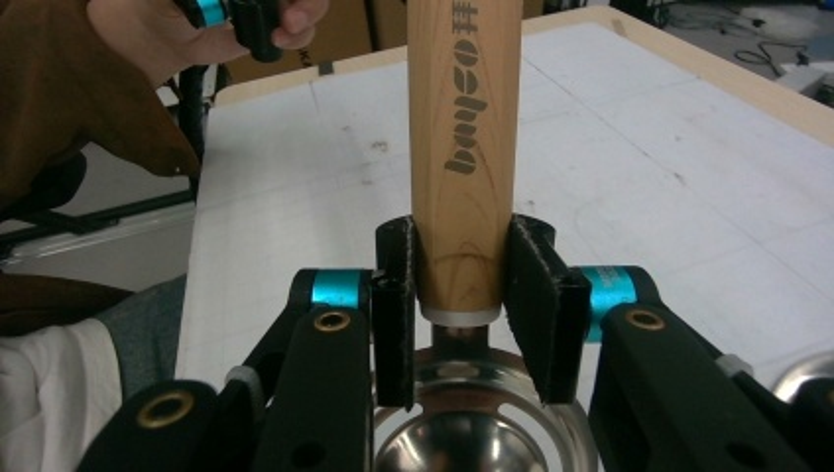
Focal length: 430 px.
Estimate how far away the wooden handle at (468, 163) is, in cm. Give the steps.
Real size ≈ 2.0 cm
Endpoints: (412, 163), (514, 163)
Apparent size = 514 − 412 = 102 px
Distance = focal length × real size ÷ apparent size = 430 × 2.0 ÷ 102 = 8.4 cm
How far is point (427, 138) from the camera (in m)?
0.08
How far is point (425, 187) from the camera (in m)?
0.08
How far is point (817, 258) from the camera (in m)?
0.26
